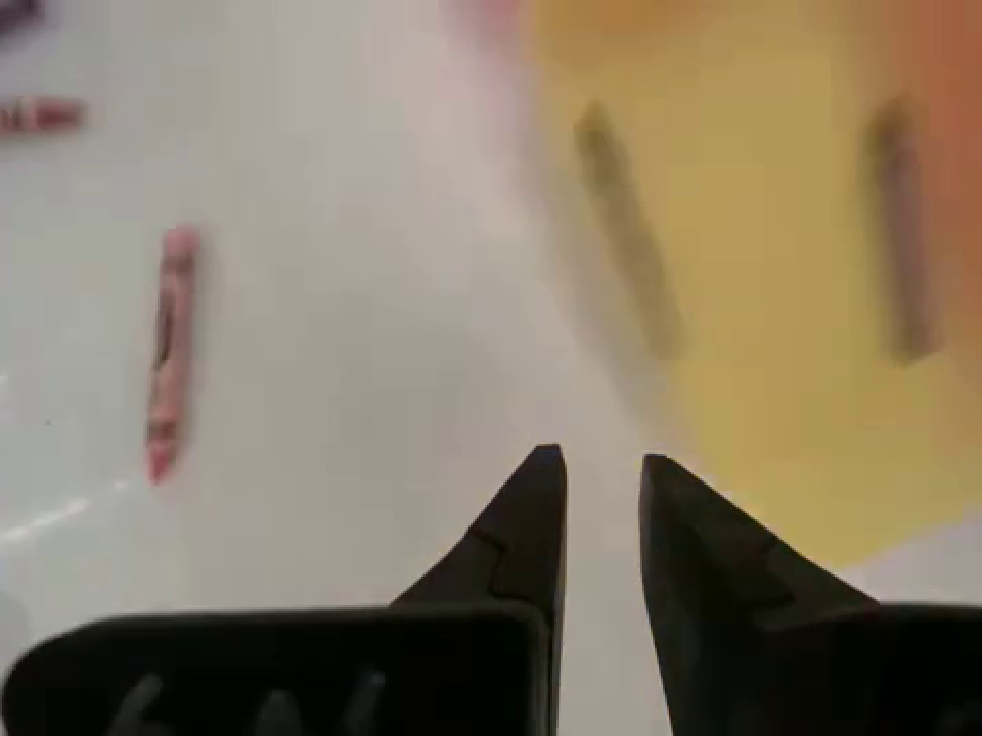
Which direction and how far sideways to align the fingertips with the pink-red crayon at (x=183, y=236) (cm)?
left by 15.7
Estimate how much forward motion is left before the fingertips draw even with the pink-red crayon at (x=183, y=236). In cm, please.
17.8
